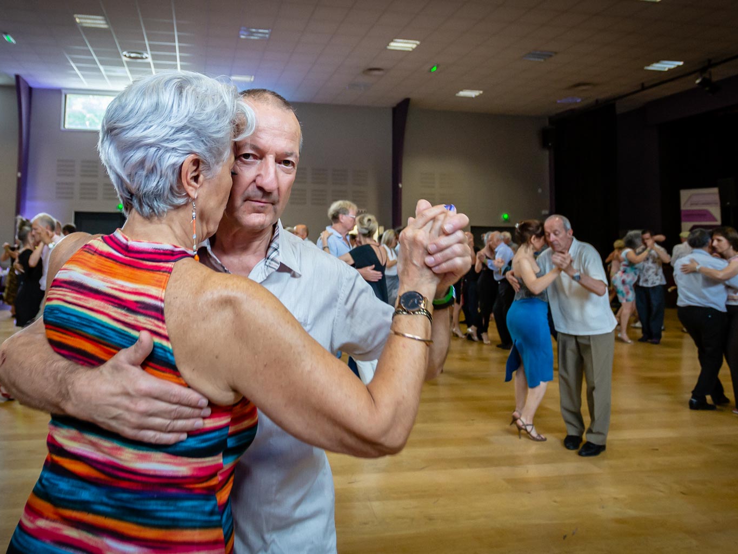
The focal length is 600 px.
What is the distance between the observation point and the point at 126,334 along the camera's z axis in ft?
2.65

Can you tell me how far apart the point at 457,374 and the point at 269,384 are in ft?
18.7

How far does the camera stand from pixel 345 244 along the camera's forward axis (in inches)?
233

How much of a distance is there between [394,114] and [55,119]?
7708mm

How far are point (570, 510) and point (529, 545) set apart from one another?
1.58 ft

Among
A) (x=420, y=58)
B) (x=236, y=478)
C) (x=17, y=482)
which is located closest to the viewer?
(x=236, y=478)

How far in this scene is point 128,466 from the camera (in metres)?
0.82

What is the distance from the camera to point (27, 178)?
42.3 feet

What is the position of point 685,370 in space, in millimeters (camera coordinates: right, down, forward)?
(3409, 1006, 6512)

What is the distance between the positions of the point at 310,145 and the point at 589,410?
427 inches

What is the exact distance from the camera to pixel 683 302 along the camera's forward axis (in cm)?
521

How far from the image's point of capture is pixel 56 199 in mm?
13081

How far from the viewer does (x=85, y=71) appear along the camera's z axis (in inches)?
465

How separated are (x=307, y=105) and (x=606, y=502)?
12609 millimetres

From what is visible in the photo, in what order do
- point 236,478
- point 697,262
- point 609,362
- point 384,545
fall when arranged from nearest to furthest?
point 236,478
point 384,545
point 609,362
point 697,262

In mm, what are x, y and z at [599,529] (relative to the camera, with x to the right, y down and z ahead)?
(1086, 1190, 2841)

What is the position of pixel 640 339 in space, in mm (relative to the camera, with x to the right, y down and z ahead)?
(3963, 912, 8809)

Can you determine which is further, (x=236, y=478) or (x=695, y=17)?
(x=695, y=17)

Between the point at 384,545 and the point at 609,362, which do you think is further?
the point at 609,362

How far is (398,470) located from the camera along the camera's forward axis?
3.56 meters

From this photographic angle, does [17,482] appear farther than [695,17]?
No

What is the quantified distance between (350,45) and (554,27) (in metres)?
3.35

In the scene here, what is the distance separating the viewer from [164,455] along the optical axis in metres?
0.81
